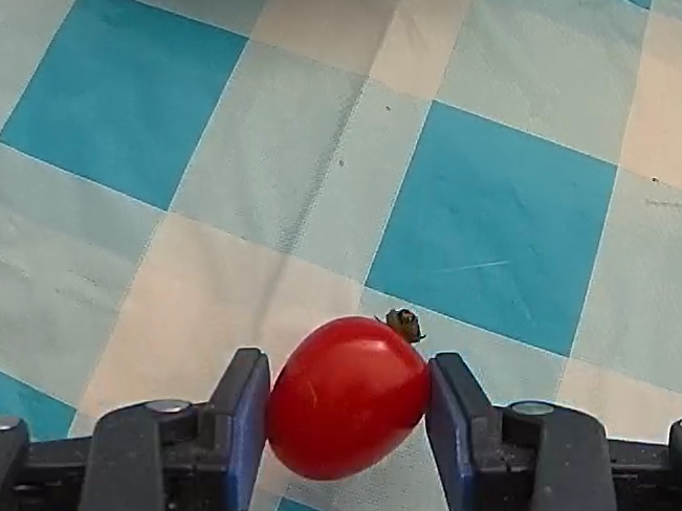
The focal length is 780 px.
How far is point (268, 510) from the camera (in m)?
0.179
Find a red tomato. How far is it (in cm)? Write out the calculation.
Pixel: (348, 397)
Opposite edges: (336, 319), (358, 473)
Apparent size = √((358 − 336)² + (473 − 319)²) = 156 px
Real size ≈ 2.9 cm
Distance from the camera = focal length × real size ÷ apparent size = 780 × 2.9 ÷ 156 = 14.5 cm
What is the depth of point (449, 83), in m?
0.222
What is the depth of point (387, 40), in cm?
22.6
